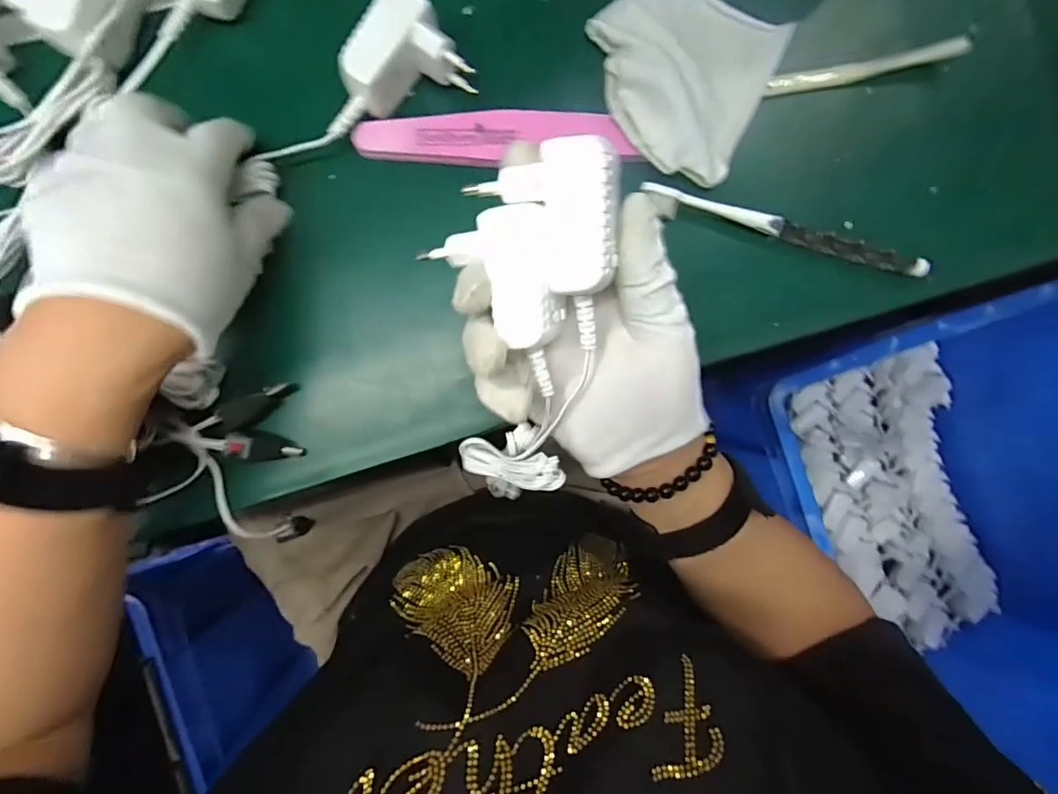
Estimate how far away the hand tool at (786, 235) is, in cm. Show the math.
Edge pixels: (639, 188), (928, 273)
Real size across the line of sight ≈ 18.6 cm
Size in pixels = √((928 − 639)² + (273 − 188)²) = 301 px
Focal length ≈ 500 px
Depth = focal length × real size / size in pixels = 500 × 18.6 / 301 = 30.9 cm
